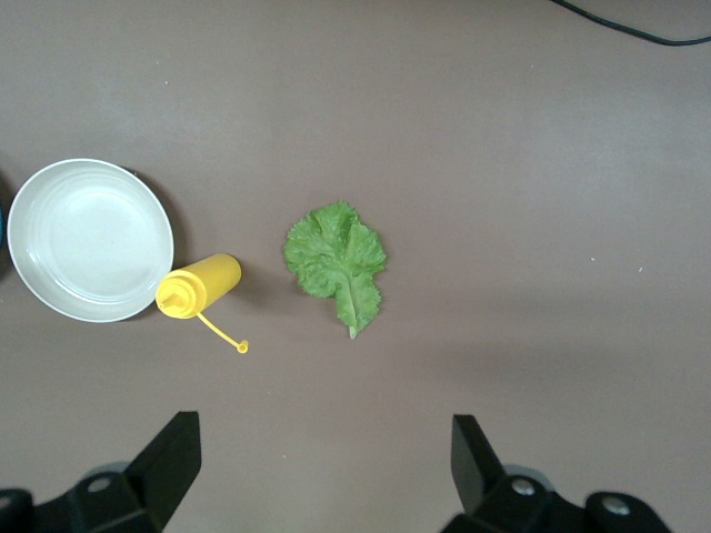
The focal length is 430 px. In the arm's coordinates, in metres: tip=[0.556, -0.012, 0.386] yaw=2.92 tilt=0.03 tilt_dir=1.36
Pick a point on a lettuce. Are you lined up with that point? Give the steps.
Lettuce: at (337, 263)
Where the gripper would land: (346, 273)
Gap right in the image: about -0.011 m
Gap up in the image: about 0.012 m
Image right, in the arm's axes = (cos(yaw), sin(yaw)) = (cos(2.92), sin(2.92)) = (-0.976, 0.220)
Image up, in the arm's axes = (-sin(yaw), cos(yaw)) = (-0.220, -0.976)
Move = gap right * image right + gap up * image up = -0.011 * (-0.976, 0.220) + 0.012 * (-0.220, -0.976) = (0.008, -0.014) m
Target = tip + move = (0.556, -0.012) + (0.008, -0.014) = (0.564, -0.026) m
Distance to move = sqrt(0.008^2 + (-0.014)^2) = 0.016 m
Lined up (within 0.02 m)? 0.016 < 0.02, so yes
